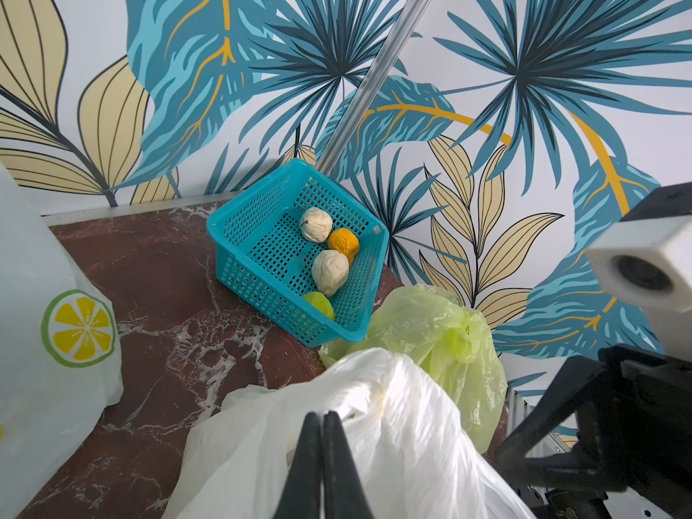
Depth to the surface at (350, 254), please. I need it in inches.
The depth is 25.2in.
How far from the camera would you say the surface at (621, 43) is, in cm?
Estimated at 52.2cm.
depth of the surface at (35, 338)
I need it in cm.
Its depth is about 20.3cm.
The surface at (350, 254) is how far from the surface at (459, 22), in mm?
Roughly 502mm in a straight line.
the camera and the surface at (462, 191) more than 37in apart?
no
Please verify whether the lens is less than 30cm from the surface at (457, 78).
no
